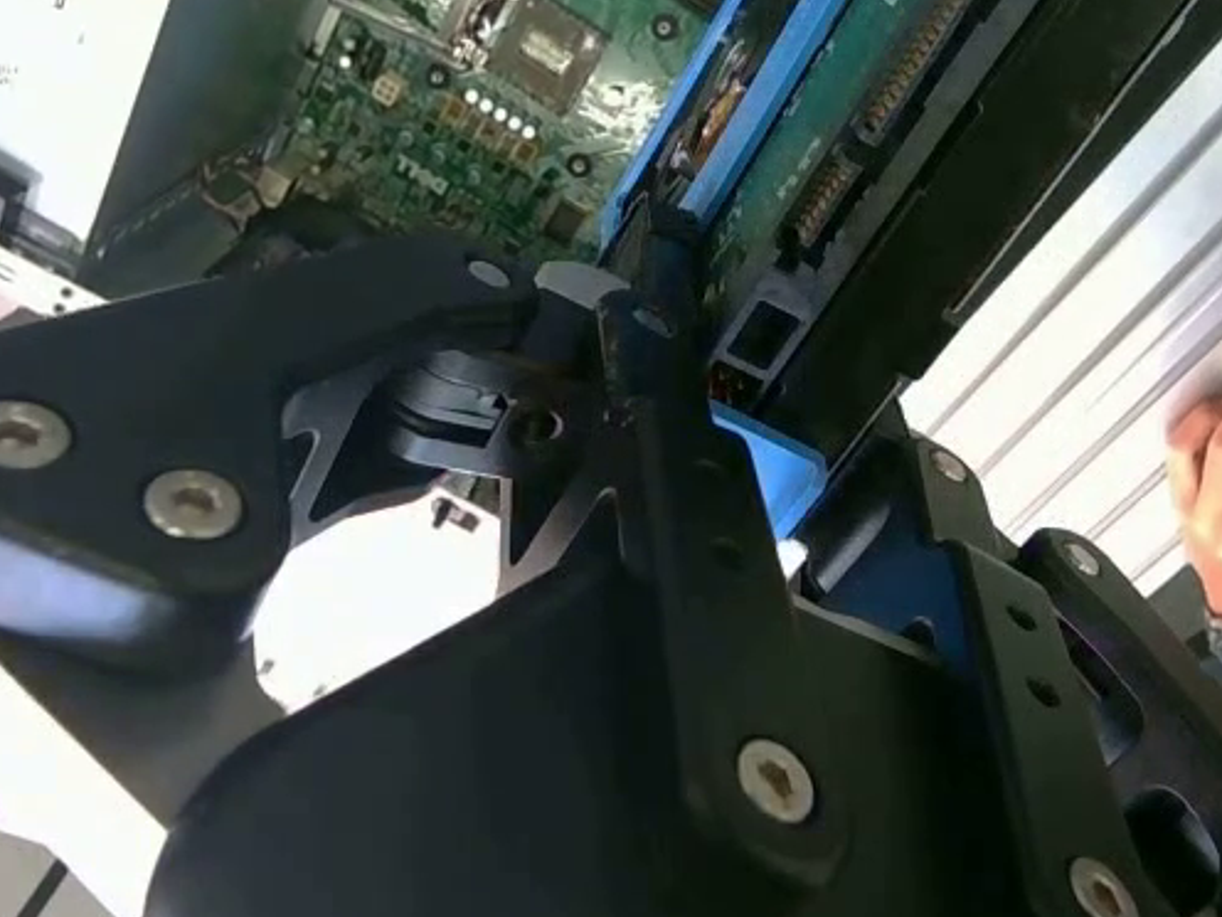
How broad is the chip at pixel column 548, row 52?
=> The chip at pixel column 548, row 52: about 4.0 centimetres.
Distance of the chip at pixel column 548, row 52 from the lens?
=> The camera is 43.0 centimetres from the chip at pixel column 548, row 52.
